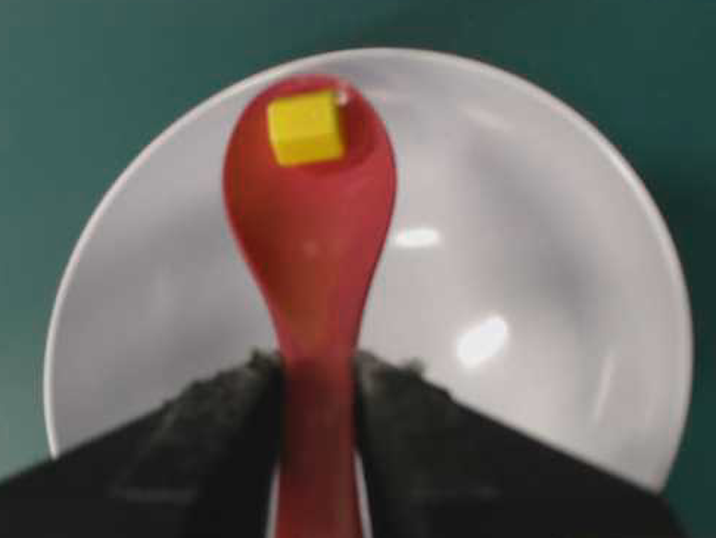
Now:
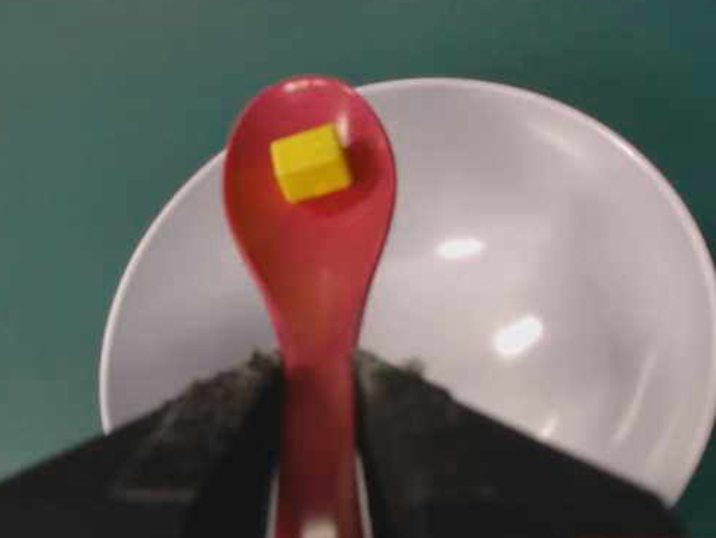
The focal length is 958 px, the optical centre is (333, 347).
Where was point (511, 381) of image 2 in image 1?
[475, 377]
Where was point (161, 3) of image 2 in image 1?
out of view
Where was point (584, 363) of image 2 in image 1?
[547, 358]
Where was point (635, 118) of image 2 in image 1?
[596, 70]
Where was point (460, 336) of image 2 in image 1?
[420, 331]
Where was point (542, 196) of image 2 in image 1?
[499, 184]
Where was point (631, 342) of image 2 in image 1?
[594, 342]
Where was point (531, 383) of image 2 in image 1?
[494, 379]
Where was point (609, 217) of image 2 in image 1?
[568, 211]
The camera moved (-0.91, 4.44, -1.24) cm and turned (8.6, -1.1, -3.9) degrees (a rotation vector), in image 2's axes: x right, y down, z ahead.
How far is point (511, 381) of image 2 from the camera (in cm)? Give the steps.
Match in image 1: (475, 377)
Lens distortion: small
Without the rotation = (475, 377) rotated by (-8.6, 1.1, 3.9) degrees = (489, 533)
Parallax in y = 533 - 381 = 152 px
Pixels from centre = 533 - 347 = 186 px
Depth = (focal length * move down - pixels from centre * move ahead) / parallax = (958 * 4.44 - 186 * (-1.24)) / 152 = (4253.52 - (-230.64)) / 152 = 4484.16 / 152 = 29.5 cm
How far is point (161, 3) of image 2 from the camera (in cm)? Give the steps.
Match in image 1: out of view, so can't triangulate
Depth by eye ≈ 43.2 cm
